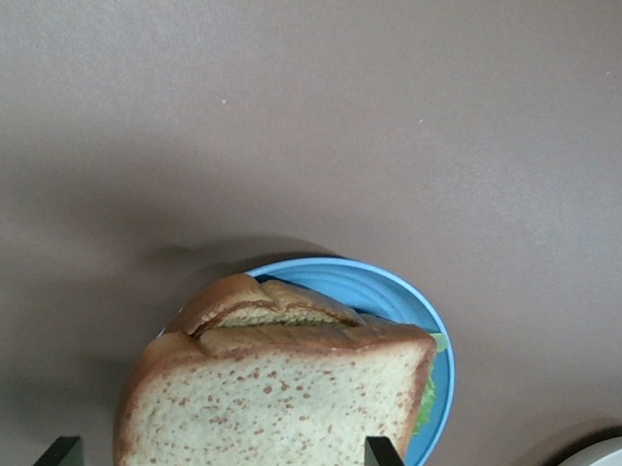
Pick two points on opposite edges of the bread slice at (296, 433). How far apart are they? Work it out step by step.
Actual size ~ 14.6 cm
Edges: (114, 440), (411, 430)
Size in the image = sqrt((411 - 114)**2 + (440 - 430)**2) = 297 px
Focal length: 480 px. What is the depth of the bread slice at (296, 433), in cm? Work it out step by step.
Distance from the camera = focal length * actual size / size in the image = 480 * 14.6 / 297 = 23.6 cm
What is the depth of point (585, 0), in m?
0.253
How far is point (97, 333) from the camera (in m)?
0.250
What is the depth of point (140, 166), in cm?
22.7
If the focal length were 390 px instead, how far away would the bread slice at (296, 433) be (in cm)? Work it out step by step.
Distance from the camera = focal length * actual size / size in the image = 390 * 14.6 / 297 = 19.2 cm
